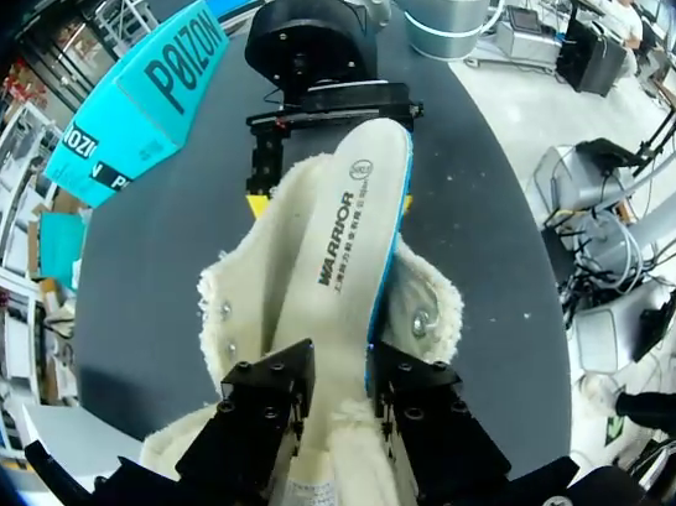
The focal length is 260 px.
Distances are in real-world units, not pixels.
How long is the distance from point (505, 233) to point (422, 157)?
0.097 meters

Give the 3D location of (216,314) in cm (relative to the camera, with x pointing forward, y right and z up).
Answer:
(10.7, -5.5, -2.8)

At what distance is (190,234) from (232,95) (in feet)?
0.726

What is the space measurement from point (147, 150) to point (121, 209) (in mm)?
101

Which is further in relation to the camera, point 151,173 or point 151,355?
point 151,173

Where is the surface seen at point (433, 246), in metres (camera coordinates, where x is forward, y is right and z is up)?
(0.187, 0.072, 0.005)

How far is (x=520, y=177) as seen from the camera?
85.8 cm

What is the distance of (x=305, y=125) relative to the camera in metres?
0.191

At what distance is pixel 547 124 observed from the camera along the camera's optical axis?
3.223 feet

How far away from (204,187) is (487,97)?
1.521 metres

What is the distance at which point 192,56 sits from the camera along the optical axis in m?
0.314

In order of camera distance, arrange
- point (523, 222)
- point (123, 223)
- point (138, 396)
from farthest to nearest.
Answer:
point (123, 223)
point (138, 396)
point (523, 222)

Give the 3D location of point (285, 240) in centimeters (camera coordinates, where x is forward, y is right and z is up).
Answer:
(15.9, -3.2, 0.8)

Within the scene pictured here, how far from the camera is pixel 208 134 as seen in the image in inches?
11.45

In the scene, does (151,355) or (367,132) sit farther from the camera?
(151,355)

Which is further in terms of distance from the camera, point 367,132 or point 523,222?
point 523,222

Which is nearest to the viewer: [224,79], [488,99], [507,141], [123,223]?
[123,223]

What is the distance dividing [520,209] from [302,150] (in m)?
0.209

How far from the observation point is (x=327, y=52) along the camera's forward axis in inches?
4.56

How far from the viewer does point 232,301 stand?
119 millimetres

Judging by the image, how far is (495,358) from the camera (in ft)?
0.498

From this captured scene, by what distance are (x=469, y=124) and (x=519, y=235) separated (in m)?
0.124

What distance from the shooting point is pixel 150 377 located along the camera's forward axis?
0.668ft
